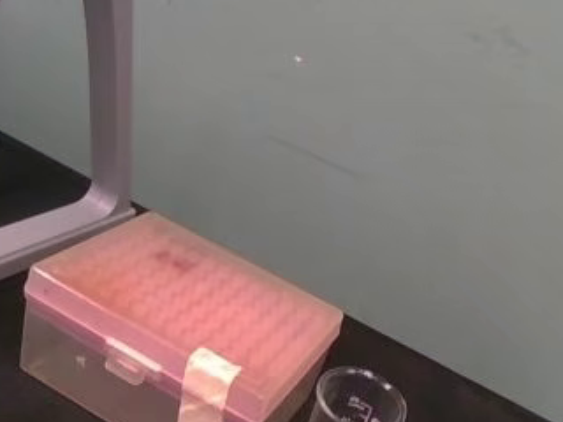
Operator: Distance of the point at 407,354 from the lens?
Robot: around 0.401 m
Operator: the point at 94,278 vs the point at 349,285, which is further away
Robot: the point at 349,285
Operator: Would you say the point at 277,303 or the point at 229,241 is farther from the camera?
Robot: the point at 229,241
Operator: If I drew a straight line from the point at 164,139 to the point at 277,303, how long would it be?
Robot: around 0.501 m
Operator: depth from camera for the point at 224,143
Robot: around 0.762 m
